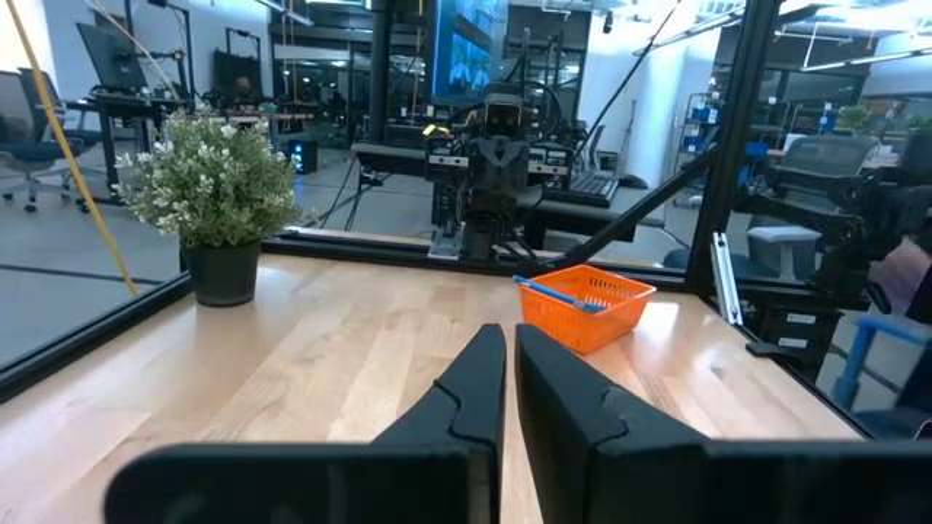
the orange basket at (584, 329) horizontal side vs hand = right
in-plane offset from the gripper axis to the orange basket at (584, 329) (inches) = 4.5 to the right, 7.4 down
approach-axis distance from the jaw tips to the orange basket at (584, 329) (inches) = 14.5
